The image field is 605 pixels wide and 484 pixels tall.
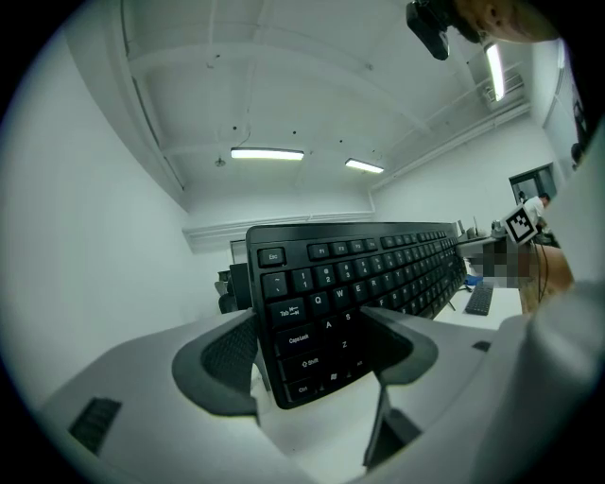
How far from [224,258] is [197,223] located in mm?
1003

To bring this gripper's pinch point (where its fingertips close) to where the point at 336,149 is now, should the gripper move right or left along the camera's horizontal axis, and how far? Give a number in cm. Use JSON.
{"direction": "right", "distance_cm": 73.0}

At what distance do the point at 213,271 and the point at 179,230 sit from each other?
120.2cm

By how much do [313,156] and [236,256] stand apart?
2989mm

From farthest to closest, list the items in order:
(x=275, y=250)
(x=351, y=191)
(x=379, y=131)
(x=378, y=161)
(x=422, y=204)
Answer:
1. (x=351, y=191)
2. (x=378, y=161)
3. (x=422, y=204)
4. (x=379, y=131)
5. (x=275, y=250)

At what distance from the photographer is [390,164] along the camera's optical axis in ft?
11.40

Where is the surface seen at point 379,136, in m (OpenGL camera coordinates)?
(1.716, 2.356, -2.553)

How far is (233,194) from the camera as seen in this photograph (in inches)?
119.06

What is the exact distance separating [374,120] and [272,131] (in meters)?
2.01

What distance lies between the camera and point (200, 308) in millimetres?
2305

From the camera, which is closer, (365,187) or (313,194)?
(313,194)

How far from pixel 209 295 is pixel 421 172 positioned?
5908mm

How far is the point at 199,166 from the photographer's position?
7.801 feet

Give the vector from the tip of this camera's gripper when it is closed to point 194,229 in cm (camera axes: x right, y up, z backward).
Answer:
(-217.3, 27.3, -227.7)

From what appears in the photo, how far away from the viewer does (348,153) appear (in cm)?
303.3

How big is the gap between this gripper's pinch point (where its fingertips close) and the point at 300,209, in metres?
3.56

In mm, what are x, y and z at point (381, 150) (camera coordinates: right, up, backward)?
(1989, 2301, -3002)

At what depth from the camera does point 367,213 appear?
4.09m

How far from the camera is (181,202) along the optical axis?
100.40 inches

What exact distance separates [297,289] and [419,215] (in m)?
4.28

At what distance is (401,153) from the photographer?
10.166 feet

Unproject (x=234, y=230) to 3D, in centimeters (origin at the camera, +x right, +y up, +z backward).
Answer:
(-152.3, 22.5, -294.4)

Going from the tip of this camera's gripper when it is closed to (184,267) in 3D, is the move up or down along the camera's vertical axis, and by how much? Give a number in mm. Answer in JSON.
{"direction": "down", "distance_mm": 432}

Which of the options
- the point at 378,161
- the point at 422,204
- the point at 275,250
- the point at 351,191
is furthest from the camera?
the point at 351,191

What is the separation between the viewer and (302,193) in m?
3.64

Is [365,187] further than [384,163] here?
Yes
